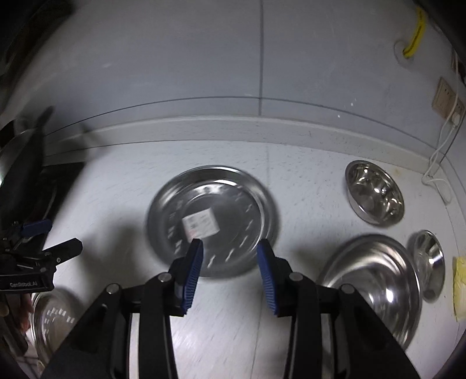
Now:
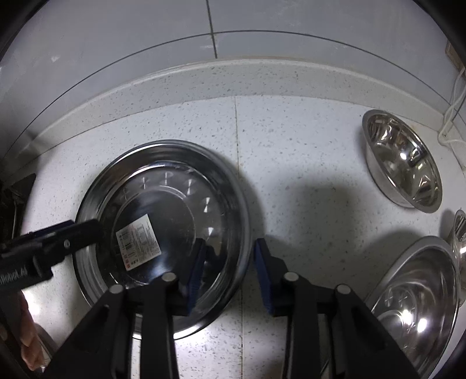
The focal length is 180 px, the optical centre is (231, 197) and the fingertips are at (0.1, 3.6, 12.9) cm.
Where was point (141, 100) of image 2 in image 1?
[201, 132]
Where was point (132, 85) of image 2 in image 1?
[197, 120]
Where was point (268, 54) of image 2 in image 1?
[294, 117]
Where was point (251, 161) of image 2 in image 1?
[275, 187]
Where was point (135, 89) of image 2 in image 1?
[199, 123]
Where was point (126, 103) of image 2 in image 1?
[189, 131]
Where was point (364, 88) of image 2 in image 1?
[357, 143]
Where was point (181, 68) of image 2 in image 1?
[234, 117]
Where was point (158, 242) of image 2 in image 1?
[218, 225]
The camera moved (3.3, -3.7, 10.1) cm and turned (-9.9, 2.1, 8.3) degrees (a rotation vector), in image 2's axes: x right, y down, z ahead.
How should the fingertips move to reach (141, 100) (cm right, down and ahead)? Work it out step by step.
Same point in image 1: (201, 132)
Lens distortion: too large to triangulate
Estimated depth ≈ 19.8 cm
Right of the camera ≈ -12.3 cm
Down from the camera ≈ -13.2 cm
From the fingertips = (right, down, depth) - fingertips = (-12.3, -13.2, 19.8) - (0.1, 3.6, 12.9) = (-12.4, -16.8, 6.9) cm
If I closed now, would that point be between the fingertips? no
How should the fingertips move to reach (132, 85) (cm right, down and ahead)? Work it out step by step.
Same point in image 1: (197, 120)
Lens distortion: too large to triangulate
Estimated depth ≈ 17.6 cm
Right of the camera ≈ -13.0 cm
Down from the camera ≈ -14.7 cm
From the fingertips = (right, down, depth) - fingertips = (-13.0, -14.7, 17.6) - (0.1, 3.6, 12.9) = (-13.1, -18.3, 4.7) cm
If I closed now, would that point be between the fingertips? no
